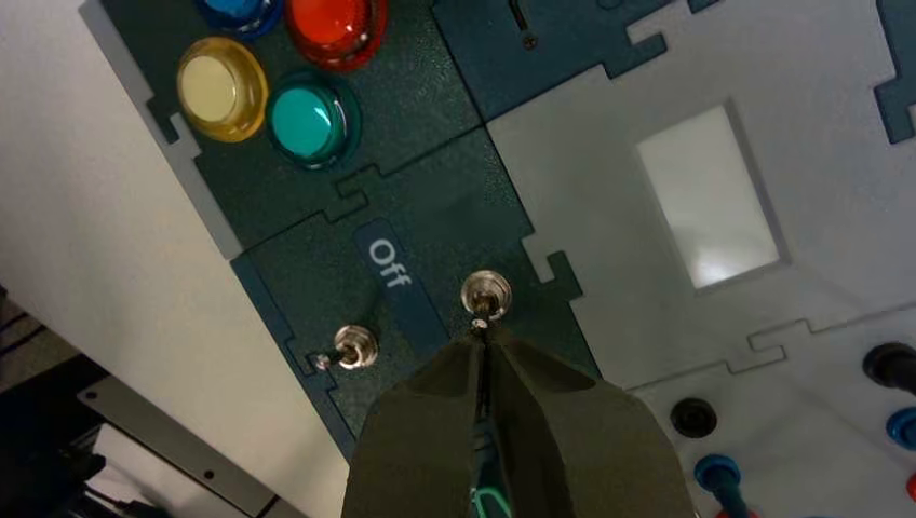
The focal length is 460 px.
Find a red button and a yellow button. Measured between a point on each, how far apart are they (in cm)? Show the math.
Red button: at (335, 23), depth ≈ 13.3 cm
Yellow button: at (221, 89), depth ≈ 14.6 cm
Difference in the image plane ≈ 4.2 cm
Depth difference = 14.6 − 13.3 = 1.3 cm
Distance = √(difference in the image plane² + depth difference²) = √(4.2² + 1.3²) = 4.4 cm
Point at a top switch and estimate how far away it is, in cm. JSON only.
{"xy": [486, 294], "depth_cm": 15.4}
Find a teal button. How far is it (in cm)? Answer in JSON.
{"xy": [308, 120], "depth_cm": 14.3}
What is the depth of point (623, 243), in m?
0.14
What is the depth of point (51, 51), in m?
0.26
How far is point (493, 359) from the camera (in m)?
0.12
